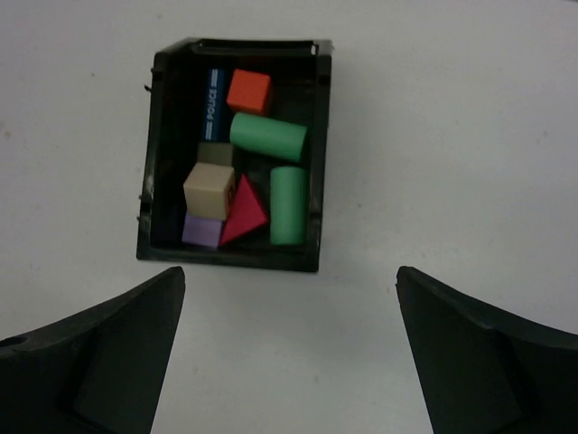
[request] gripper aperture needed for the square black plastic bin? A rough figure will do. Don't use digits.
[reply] One hundred eighteen millimetres.
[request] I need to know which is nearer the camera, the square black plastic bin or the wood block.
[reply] The square black plastic bin.
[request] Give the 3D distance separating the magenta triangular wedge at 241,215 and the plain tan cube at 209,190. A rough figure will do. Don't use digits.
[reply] Thirty-four millimetres.
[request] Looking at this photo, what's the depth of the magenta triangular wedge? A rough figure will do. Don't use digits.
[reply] Two hundred seventy-three millimetres.
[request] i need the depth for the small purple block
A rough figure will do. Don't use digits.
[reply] Two hundred seventy millimetres.
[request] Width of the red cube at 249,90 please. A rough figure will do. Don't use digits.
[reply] Thirty millimetres.
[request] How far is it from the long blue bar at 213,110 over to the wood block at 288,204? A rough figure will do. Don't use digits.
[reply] Ninety-nine millimetres.
